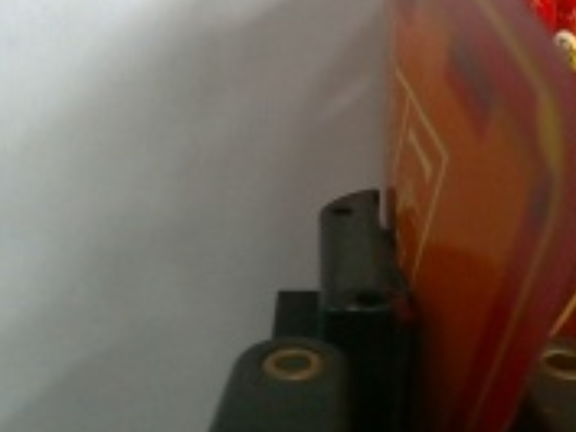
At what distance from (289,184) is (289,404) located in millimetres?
62

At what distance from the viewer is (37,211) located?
11.1 cm

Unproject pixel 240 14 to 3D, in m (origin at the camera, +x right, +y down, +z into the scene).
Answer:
(-0.009, -0.038, 0.135)

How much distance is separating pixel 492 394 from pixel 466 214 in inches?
0.67

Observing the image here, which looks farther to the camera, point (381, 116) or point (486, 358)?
point (381, 116)

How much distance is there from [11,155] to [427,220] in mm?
70

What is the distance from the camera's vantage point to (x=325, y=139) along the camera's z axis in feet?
0.420

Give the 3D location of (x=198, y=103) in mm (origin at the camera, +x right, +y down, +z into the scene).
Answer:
(-15, -20, 125)

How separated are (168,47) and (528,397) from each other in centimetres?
9.0

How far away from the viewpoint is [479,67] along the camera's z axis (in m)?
0.065

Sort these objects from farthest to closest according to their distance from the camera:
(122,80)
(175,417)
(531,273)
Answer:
1. (122,80)
2. (175,417)
3. (531,273)

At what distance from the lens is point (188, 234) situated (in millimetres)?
115

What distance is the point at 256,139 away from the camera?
0.125 meters

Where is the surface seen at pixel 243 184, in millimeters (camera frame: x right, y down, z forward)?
(-7, -5, 121)

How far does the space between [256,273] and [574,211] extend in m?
0.068

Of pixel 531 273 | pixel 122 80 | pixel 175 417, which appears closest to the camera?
pixel 531 273

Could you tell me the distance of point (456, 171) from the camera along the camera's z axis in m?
0.069

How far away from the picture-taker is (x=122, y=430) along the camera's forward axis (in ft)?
0.329

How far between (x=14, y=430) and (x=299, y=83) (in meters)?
0.075

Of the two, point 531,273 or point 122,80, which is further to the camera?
point 122,80

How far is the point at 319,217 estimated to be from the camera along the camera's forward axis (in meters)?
0.116

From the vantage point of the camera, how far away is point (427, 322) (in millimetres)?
76

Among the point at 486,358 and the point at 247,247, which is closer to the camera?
the point at 486,358
